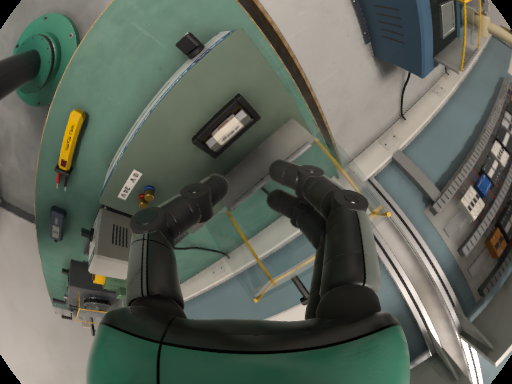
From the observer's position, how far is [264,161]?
24.1 centimetres

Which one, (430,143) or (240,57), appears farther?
(430,143)

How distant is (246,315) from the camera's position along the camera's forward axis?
0.591 metres

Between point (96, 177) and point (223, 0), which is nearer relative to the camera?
point (223, 0)

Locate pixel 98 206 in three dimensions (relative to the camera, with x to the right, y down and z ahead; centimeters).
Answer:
(-35.5, 3.3, 30.3)

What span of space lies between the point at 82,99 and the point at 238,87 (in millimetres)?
243

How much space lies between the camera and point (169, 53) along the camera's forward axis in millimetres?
183

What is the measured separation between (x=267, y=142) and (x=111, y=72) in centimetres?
25.7

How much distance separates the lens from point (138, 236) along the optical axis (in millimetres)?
66

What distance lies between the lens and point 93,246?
0.810 feet

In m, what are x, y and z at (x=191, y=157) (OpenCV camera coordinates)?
(-0.085, -0.046, 0.229)

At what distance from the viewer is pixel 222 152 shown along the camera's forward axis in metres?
0.229

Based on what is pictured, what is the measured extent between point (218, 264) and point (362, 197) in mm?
728

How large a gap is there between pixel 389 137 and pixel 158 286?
70.1cm

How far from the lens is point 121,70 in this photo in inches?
6.55

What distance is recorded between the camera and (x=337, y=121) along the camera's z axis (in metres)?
0.405

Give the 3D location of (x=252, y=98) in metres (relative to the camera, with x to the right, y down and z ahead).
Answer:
(-0.004, -0.113, 0.200)

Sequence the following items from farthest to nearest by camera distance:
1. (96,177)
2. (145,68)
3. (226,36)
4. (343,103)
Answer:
(343,103) → (96,177) → (145,68) → (226,36)

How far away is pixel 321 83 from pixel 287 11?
0.164m

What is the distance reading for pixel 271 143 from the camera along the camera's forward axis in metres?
0.246

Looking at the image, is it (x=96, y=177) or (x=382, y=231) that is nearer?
(x=96, y=177)

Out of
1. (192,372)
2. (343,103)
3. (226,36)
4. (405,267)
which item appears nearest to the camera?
(192,372)

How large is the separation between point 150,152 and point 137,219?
6.08 inches
